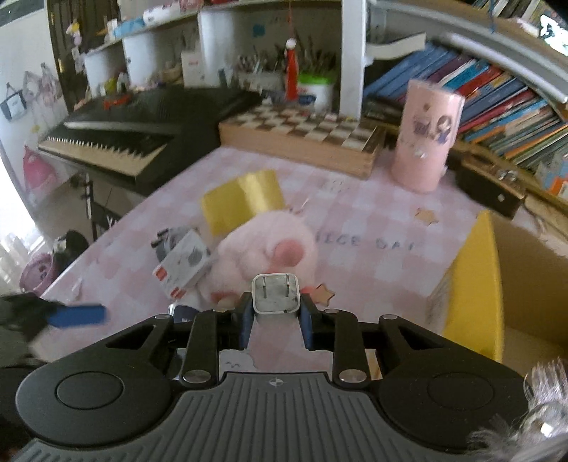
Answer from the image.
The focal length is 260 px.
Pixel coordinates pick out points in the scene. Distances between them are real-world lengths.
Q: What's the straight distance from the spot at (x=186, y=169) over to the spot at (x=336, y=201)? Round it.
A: 26cm.
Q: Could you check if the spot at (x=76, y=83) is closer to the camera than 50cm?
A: No.
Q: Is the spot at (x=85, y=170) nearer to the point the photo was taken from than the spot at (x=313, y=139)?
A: No.
